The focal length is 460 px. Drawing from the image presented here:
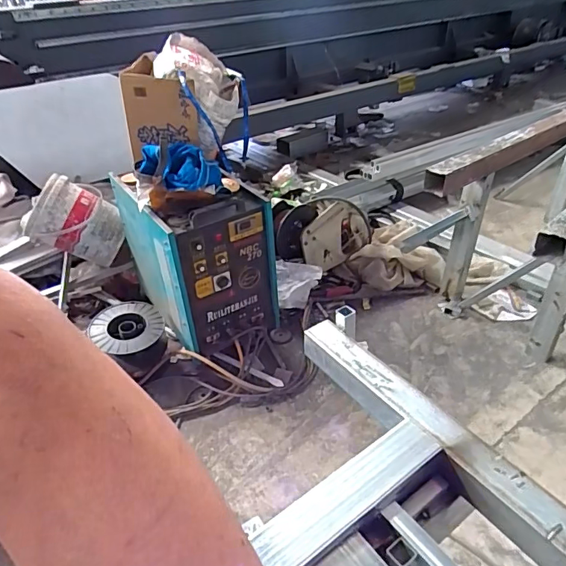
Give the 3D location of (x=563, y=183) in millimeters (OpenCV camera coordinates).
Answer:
(1465, -522, 2436)

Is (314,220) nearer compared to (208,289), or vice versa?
(208,289)

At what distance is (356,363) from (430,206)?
7.524 feet

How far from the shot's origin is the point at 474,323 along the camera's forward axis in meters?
1.919

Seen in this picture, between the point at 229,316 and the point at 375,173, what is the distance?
145.3cm

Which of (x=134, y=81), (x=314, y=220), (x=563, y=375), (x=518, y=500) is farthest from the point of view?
(x=314, y=220)

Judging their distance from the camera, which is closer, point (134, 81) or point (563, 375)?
point (134, 81)

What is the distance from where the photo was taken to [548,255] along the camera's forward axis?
1280 mm

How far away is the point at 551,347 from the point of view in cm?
172.3

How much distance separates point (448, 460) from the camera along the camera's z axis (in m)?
0.496

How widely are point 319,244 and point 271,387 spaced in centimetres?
68.9

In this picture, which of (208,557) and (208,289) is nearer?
(208,557)

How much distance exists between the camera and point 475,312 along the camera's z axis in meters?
1.971

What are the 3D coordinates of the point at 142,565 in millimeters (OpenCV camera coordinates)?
(-55, 110, 182)

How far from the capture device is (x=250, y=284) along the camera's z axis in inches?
65.33

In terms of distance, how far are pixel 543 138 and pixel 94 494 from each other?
6.888 ft

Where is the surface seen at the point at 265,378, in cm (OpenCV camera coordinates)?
(-6.4, 34.3, 166.9)

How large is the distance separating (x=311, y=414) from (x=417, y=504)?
1122 mm

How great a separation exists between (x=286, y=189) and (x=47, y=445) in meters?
2.834

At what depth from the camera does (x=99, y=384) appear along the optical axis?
0.194m

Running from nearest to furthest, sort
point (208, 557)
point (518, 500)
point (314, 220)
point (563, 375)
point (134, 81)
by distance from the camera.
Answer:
point (208, 557) < point (518, 500) < point (134, 81) < point (563, 375) < point (314, 220)

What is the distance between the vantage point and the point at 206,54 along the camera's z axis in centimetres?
151.3

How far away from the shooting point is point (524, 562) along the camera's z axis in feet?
3.863
